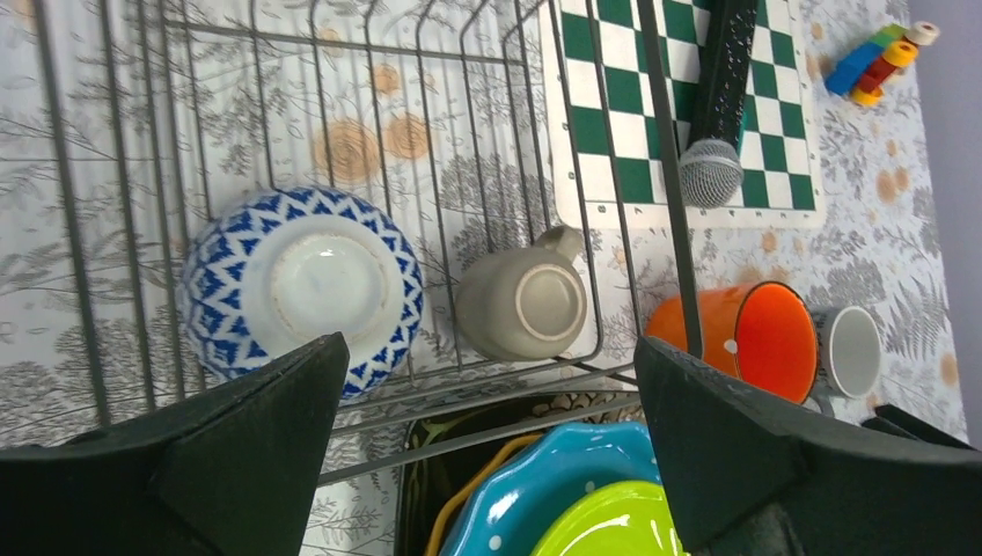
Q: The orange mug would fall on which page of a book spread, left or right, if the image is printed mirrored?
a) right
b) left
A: b
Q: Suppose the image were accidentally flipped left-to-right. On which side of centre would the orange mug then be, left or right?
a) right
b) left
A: b
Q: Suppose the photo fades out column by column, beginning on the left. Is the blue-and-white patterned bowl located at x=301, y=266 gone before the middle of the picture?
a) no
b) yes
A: b
